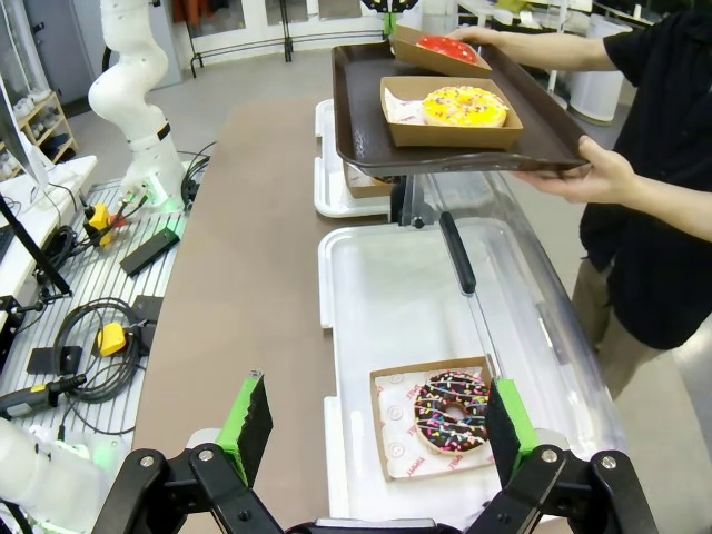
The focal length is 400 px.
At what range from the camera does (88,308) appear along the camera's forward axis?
72.8cm

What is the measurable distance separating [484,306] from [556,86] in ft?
11.269

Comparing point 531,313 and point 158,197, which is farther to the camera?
point 158,197

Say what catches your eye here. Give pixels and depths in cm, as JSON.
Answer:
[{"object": "white display tray", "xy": [366, 290], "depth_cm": 57.0}, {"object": "chocolate sprinkled donut", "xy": [451, 409], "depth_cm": 41.1}]

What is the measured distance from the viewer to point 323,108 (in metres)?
0.913

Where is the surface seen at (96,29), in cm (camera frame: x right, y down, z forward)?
(-278.6, -258.1, 300.1)

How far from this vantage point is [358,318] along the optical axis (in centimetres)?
53.8

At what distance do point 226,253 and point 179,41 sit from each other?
406.3cm

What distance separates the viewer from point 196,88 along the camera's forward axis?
334.1 centimetres

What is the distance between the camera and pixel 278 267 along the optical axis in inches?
24.22

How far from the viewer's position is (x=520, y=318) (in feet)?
1.718

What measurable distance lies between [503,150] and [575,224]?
1798mm

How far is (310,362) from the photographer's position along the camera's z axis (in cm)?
50.6

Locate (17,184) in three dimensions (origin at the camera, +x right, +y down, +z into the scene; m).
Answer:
(-1.238, -0.329, 1.043)

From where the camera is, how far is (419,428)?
404 mm

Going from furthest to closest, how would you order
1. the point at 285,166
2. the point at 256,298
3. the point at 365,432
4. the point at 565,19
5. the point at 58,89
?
the point at 58,89
the point at 565,19
the point at 285,166
the point at 256,298
the point at 365,432

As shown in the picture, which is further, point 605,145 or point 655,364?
point 605,145

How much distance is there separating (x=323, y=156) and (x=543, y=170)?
48.1 cm
